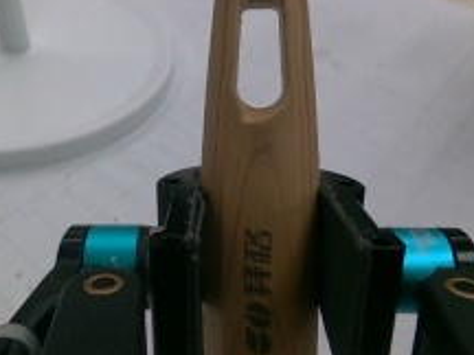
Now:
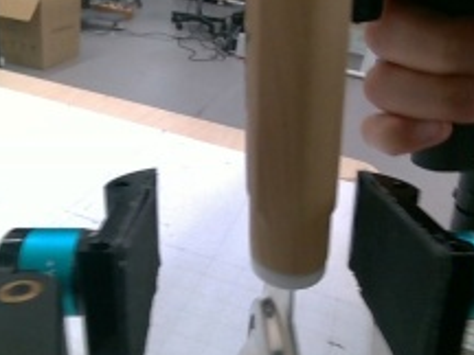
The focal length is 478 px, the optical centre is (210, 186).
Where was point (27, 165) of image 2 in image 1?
out of view
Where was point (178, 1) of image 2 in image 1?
out of view
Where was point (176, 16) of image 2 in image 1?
out of view
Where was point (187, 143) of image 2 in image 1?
out of view
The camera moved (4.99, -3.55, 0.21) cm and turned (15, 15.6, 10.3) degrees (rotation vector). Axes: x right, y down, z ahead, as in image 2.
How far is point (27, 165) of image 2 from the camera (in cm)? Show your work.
In image 1: out of view, so can't triangulate
Depth by eye ≈ 44.6 cm
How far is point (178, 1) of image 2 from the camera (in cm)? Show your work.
In image 1: out of view, so can't triangulate
Depth by eye ≈ 445.2 cm
